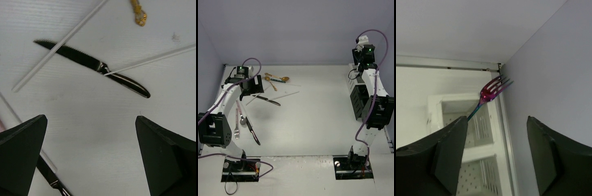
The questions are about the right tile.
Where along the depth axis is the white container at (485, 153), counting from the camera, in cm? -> 24.5
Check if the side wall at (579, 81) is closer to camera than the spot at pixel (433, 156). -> Nope
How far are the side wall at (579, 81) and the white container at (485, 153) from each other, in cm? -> 19.7
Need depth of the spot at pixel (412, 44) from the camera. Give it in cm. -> 34.6
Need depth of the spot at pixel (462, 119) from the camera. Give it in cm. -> 13.4
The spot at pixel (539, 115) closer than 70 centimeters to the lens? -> Yep
